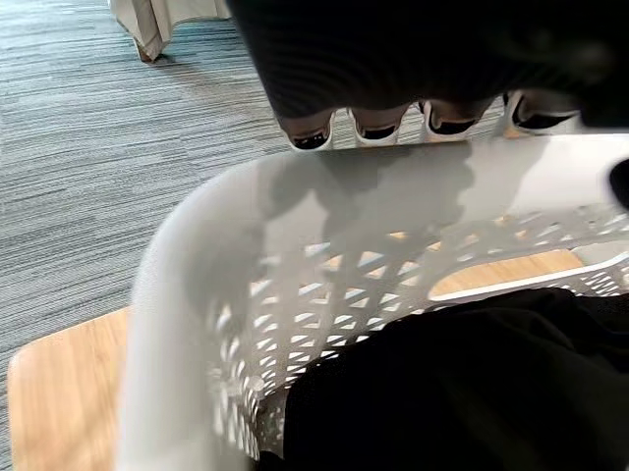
(1) What's the depth of the surface at x=316, y=280 in this frame, in inches?
Solution: The camera sees the surface at x=316, y=280 at a depth of 3.5 inches.
(2) What's the depth of the surface at x=448, y=265 in this frame, in inches?
Solution: The camera sees the surface at x=448, y=265 at a depth of 4.0 inches.
(3) What's the depth of the surface at x=156, y=32 in this frame, in inches?
Solution: The camera sees the surface at x=156, y=32 at a depth of 42.8 inches.
(4) What's the depth of the surface at x=401, y=111 in this frame, in inches?
Solution: The camera sees the surface at x=401, y=111 at a depth of 2.7 inches.
(5) What's the depth of the surface at x=187, y=230 in this frame, in inches?
Solution: The camera sees the surface at x=187, y=230 at a depth of 2.7 inches.
